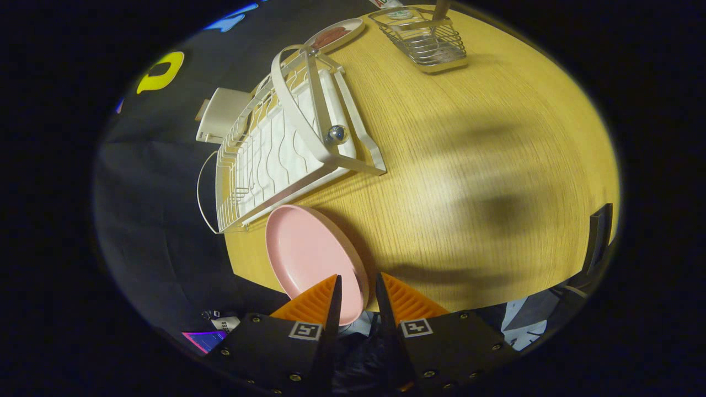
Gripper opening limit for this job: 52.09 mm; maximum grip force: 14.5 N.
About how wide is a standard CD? A standard CD is about 12 centimetres across.
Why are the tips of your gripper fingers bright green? They're orange, not green.
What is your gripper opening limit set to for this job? 52.09 mm
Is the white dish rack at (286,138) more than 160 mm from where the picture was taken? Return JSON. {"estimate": true}
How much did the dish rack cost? I can't tell the dish rack's price from a photo.
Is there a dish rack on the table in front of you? Yes, there is.
